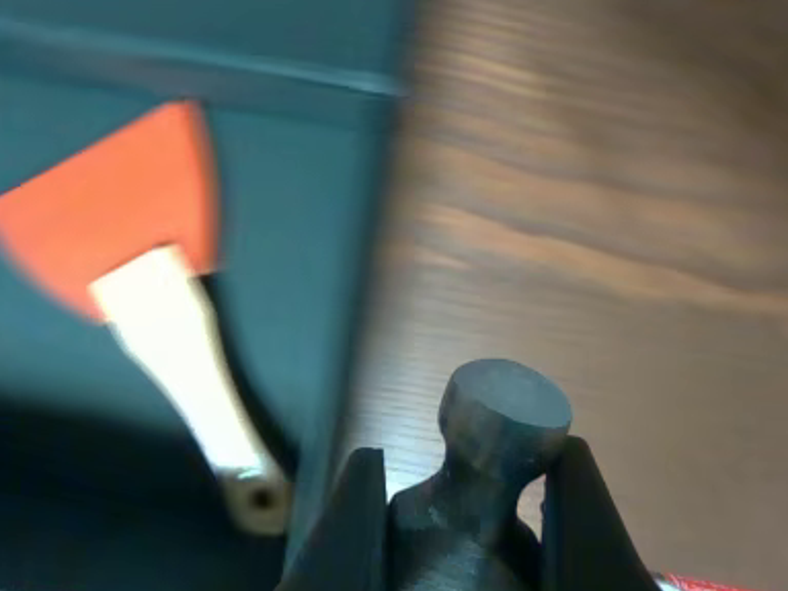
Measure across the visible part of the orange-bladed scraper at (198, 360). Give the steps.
Real span ≈ 17.7 cm
Edge pixels: (82, 152), (286, 515)
Apparent span = sqrt((286 - 82)^2 + (515 - 152)^2) = 416 px
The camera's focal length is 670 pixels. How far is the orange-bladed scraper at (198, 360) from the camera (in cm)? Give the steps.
Depth = focal length * real span / apparent span = 670 * 17.7 / 416 = 28.5 cm
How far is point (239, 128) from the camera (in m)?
0.284
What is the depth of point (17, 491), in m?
0.285
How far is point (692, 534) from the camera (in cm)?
29.4
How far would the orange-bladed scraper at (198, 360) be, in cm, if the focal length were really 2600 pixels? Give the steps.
Depth = focal length * real span / apparent span = 2600 * 17.7 / 416 = 110.6 cm
